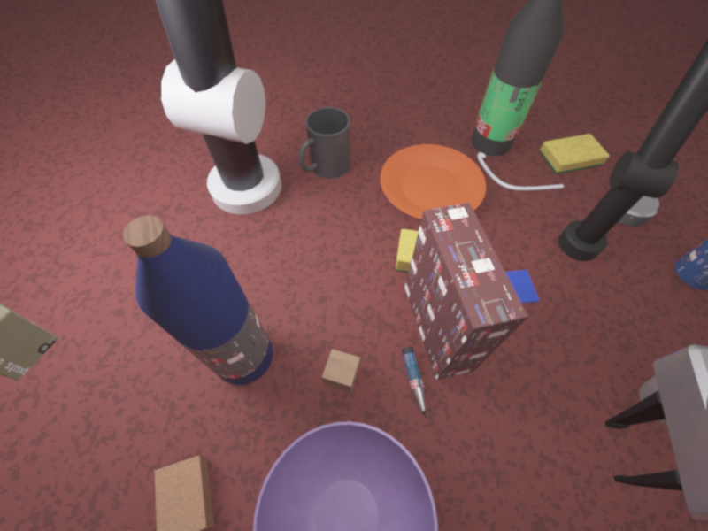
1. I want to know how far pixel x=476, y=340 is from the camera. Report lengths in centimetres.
40.2
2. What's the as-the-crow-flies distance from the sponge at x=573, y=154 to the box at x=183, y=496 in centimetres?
87.2
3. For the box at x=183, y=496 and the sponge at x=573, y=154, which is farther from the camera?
sponge
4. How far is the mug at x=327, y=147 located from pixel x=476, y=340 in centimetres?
44.5
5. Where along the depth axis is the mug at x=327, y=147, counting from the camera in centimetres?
67.7
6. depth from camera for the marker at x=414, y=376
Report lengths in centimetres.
51.9
